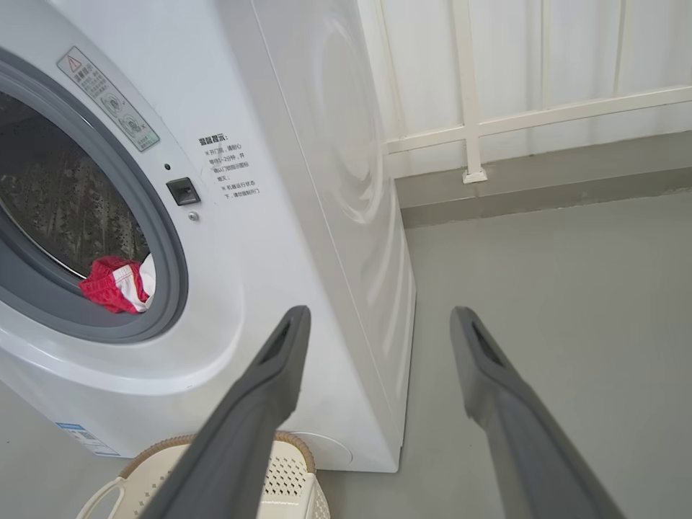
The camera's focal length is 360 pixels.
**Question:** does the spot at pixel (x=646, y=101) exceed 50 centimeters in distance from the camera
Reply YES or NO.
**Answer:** YES

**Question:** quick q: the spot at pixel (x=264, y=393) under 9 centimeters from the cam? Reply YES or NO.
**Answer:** YES

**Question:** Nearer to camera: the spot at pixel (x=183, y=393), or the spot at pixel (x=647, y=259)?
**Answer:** spot at pixel (x=183, y=393)

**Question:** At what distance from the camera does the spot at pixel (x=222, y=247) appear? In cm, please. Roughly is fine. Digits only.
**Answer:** 33

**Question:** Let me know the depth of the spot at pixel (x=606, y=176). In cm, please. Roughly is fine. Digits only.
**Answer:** 87

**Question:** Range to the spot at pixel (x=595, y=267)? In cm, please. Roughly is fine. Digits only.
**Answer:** 72

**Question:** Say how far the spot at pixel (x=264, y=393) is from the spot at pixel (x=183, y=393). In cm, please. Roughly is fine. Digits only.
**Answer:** 46

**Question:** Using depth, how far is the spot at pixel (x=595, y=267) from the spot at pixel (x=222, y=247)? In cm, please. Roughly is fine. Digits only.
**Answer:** 77

